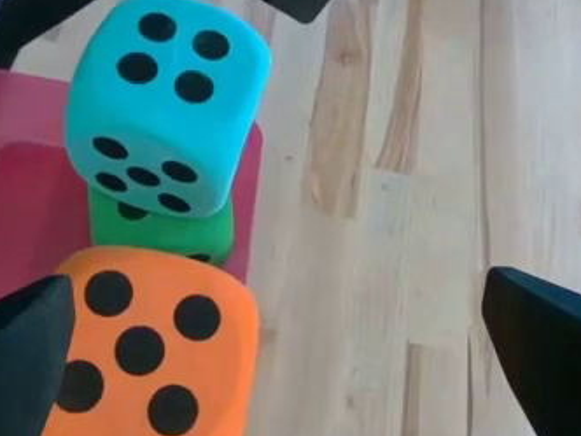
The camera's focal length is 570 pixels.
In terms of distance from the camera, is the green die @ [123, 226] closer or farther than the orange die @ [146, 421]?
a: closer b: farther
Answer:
b
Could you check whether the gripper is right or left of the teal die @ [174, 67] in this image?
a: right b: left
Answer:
a
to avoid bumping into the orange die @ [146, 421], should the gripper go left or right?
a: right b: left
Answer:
a
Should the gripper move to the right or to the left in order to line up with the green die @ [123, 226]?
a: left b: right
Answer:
a
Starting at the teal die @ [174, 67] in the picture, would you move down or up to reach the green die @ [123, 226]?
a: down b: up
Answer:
a
